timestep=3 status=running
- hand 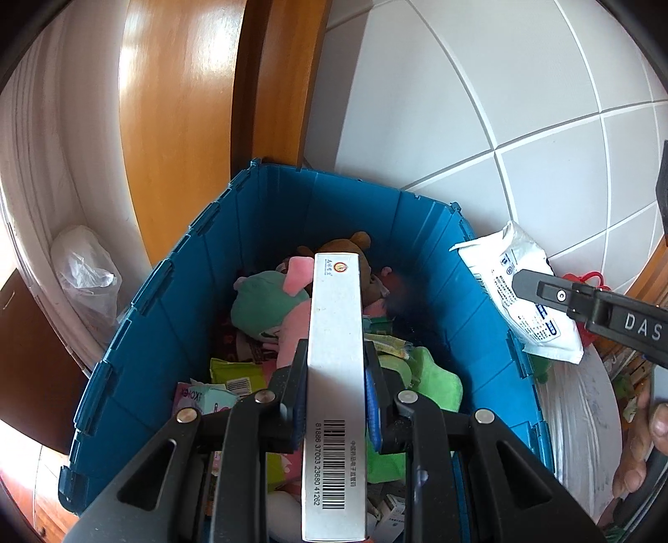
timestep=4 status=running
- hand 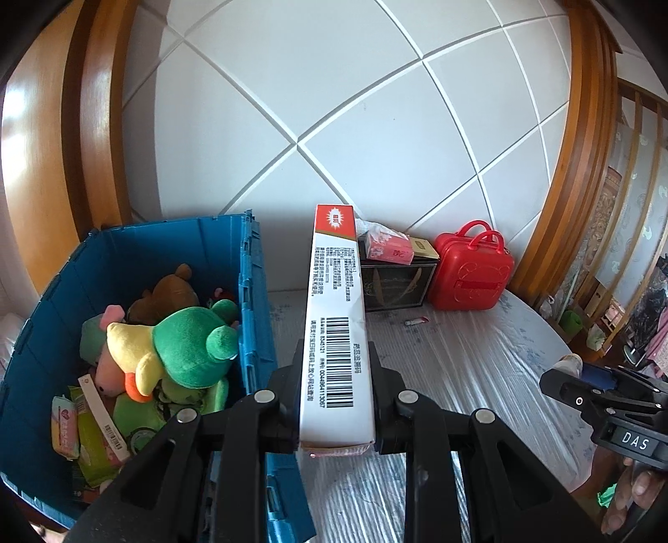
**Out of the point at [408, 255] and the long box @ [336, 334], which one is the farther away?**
the point at [408, 255]

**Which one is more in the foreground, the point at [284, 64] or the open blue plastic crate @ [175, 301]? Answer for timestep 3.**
the open blue plastic crate @ [175, 301]

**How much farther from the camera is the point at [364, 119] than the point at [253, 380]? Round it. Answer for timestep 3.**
0.21 m

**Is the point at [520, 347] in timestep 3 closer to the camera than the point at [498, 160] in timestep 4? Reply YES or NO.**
YES

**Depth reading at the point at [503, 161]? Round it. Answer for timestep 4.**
0.69 m

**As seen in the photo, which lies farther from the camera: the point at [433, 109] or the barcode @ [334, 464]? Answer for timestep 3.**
the point at [433, 109]

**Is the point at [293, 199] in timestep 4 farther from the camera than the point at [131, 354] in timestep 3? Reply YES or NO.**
YES

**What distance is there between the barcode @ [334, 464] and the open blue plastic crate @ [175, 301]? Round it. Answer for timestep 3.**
0.22 m

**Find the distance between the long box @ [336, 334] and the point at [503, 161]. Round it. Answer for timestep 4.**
0.96 m

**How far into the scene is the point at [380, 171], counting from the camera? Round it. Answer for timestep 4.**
0.64 m

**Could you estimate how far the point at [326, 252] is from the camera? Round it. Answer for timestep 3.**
0.49 m

